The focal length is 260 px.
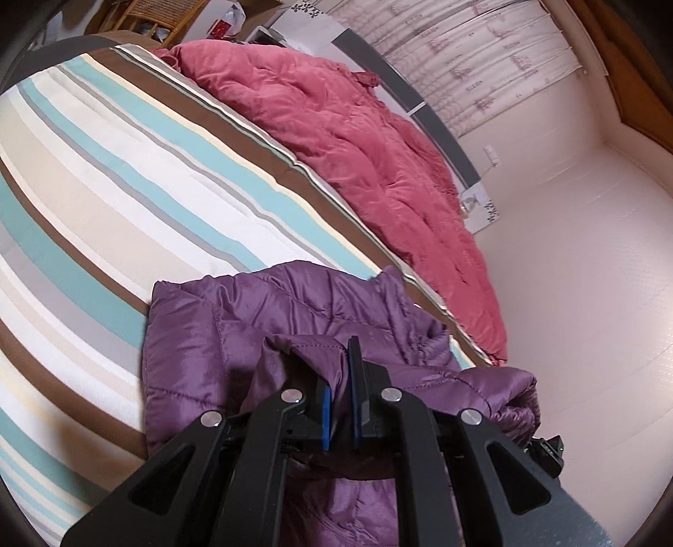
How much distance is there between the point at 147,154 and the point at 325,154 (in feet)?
1.110

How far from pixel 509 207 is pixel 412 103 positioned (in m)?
1.483

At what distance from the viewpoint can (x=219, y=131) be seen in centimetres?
20.3

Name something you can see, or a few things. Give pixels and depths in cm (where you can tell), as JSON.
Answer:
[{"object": "purple puffer jacket", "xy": [236, 319]}, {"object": "pink quilt", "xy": [358, 139], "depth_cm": 54.7}, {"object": "striped bedspread", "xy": [105, 177]}]

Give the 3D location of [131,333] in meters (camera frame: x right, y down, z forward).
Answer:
(-0.105, 0.027, 0.100)

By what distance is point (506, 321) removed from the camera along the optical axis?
1.619 metres

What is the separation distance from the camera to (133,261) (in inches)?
4.43

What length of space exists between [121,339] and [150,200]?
9.2 cm

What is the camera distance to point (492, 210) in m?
2.192

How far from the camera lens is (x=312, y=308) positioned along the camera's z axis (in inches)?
7.45

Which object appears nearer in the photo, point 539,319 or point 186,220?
point 186,220

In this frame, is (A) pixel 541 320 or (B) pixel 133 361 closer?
(B) pixel 133 361

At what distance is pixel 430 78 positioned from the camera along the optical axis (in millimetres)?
1500

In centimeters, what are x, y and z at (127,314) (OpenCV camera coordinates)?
(-10.9, 1.7, 10.1)

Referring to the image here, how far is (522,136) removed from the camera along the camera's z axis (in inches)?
64.66

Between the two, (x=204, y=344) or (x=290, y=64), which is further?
(x=290, y=64)

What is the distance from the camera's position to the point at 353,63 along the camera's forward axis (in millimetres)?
1462

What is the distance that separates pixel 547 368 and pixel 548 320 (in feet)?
1.165
